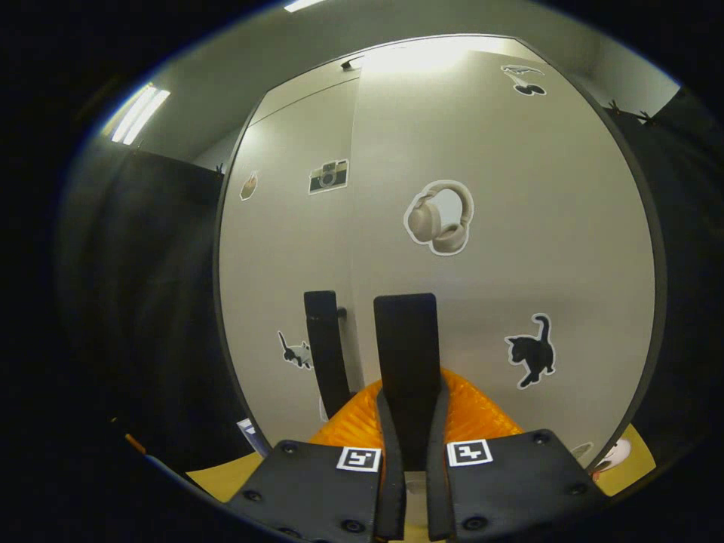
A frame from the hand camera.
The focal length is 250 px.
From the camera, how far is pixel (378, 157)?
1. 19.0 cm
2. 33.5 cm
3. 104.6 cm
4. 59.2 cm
1. 19.0 cm
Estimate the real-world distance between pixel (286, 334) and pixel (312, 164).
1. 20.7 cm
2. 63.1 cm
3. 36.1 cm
1. 20.7 cm
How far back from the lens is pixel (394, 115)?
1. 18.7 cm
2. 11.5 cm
1. 18.7 cm
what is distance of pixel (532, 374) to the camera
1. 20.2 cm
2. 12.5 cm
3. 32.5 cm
2. 12.5 cm
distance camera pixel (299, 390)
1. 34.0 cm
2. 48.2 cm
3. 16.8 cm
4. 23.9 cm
4. 23.9 cm
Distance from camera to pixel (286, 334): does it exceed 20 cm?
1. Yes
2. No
1. Yes
